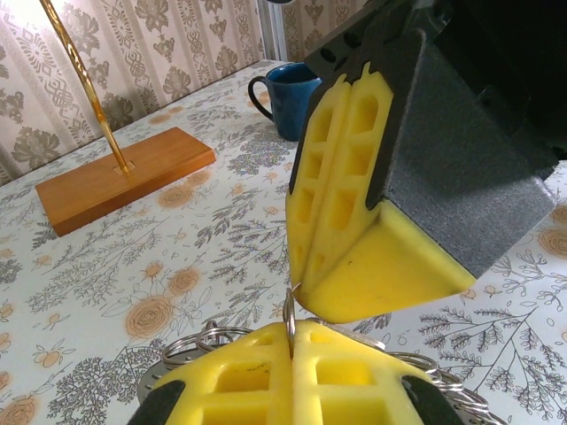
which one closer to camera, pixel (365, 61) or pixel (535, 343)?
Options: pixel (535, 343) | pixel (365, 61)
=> pixel (365, 61)
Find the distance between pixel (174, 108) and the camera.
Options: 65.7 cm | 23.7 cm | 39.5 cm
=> 65.7 cm
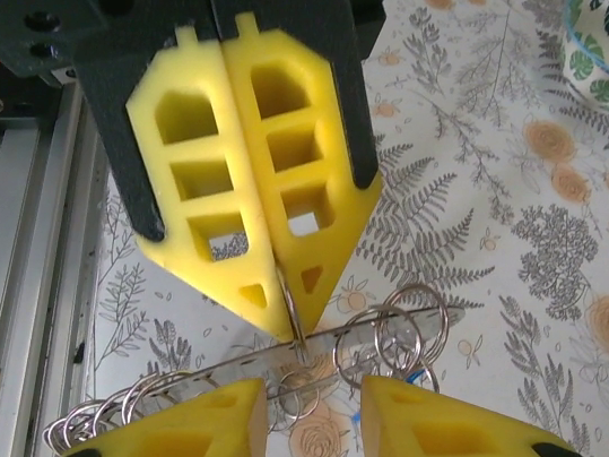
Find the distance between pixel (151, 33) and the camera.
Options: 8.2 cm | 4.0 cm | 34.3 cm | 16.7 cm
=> 8.2 cm
